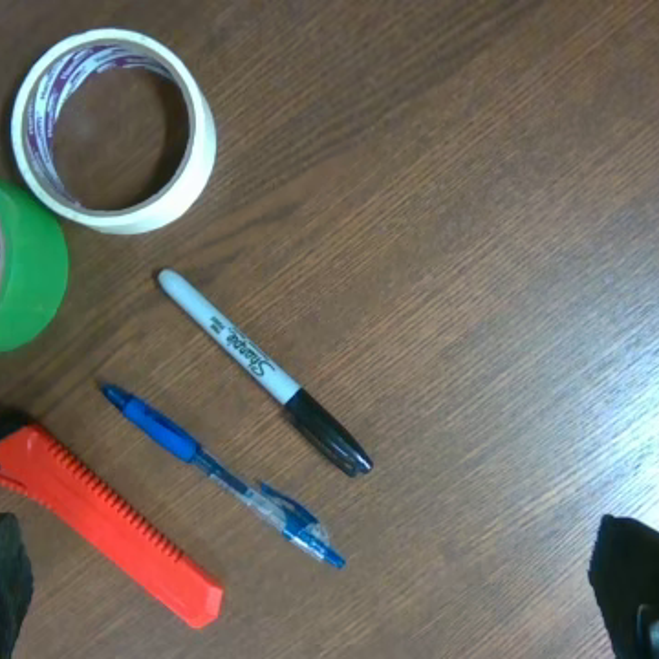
### From the wrist camera view, how far is the orange box cutter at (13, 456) from the fingertips? Use a full sentence.
The gap from the gripper tips to the orange box cutter is around 23.6 centimetres.

### how far do my fingers have to go to hit the white tape roll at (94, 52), each way
Use a full sentence.
The displacement from the fingertips to the white tape roll in the end-effector frame is 10.5 centimetres to the left, 7.4 centimetres up and 23.3 centimetres forward.

### what's the side-to-side gap from the fingers to the blue pen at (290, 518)
Use a full sentence.
With respect to the gripper tips, the lateral displacement of the blue pen is 1.3 centimetres to the left.

